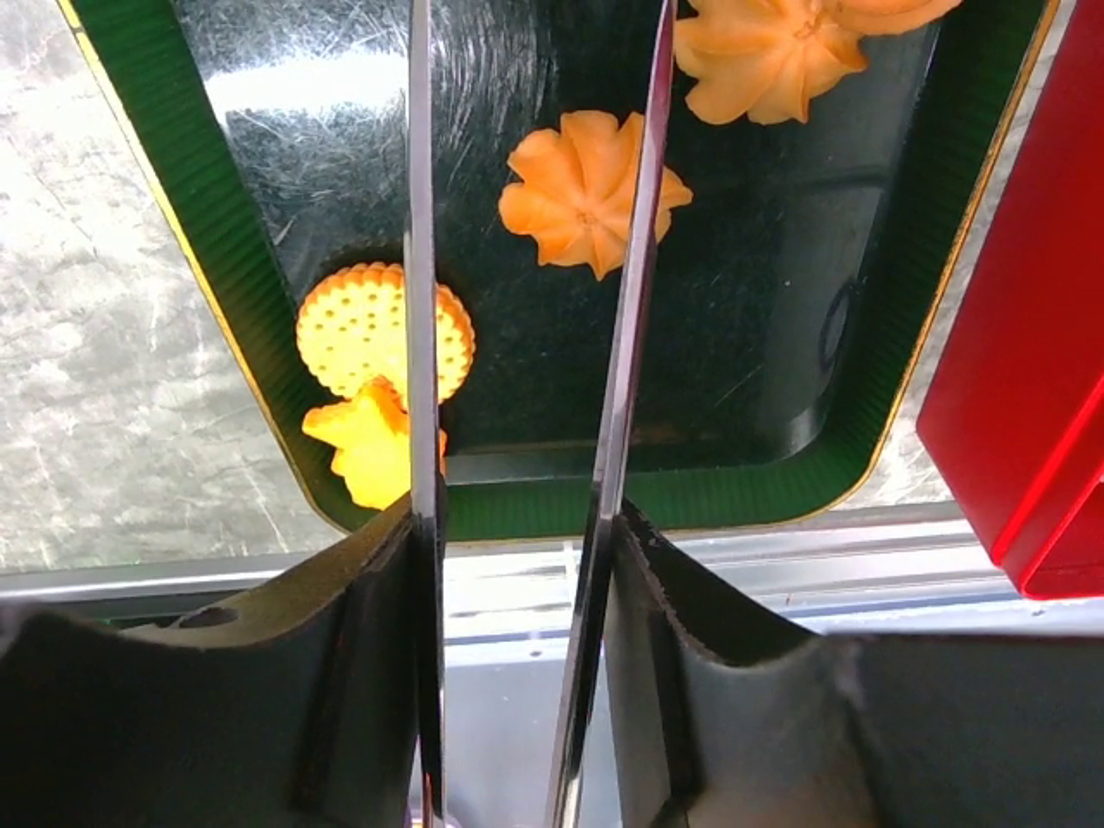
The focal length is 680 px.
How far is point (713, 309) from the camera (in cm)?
19.4
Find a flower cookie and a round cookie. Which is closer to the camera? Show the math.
Flower cookie: at (587, 190), depth ≈ 15.6 cm
Round cookie: at (359, 328), depth ≈ 18.1 cm
Compare the depths: 15.6 < 18.1
Answer: flower cookie
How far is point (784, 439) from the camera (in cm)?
23.2
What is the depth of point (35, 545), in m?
0.27
